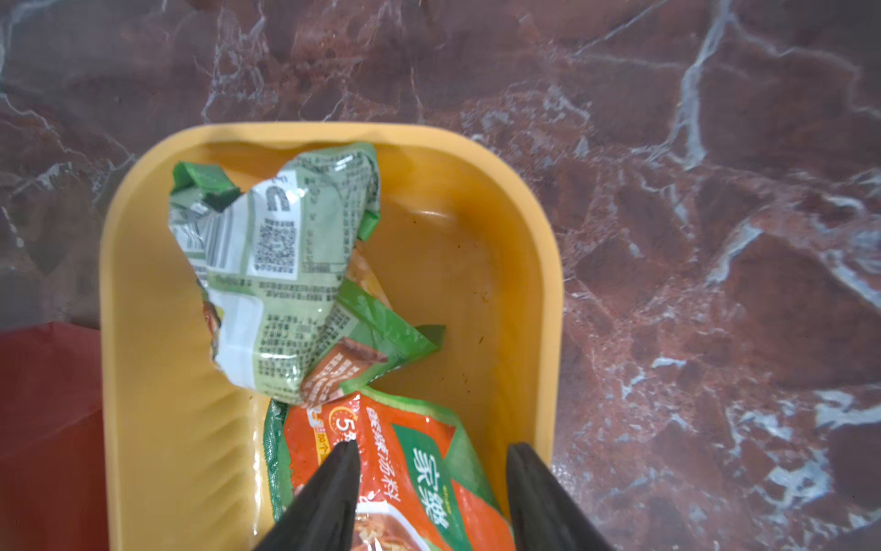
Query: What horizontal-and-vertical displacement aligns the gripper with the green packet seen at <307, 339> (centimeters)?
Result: left: 3.6, up: 3.3
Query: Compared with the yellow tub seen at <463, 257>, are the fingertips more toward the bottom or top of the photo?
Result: bottom
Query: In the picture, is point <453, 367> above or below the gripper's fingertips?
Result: above
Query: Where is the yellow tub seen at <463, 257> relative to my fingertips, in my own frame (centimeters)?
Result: right: 1.5, up: 2.7, forward: 8.2
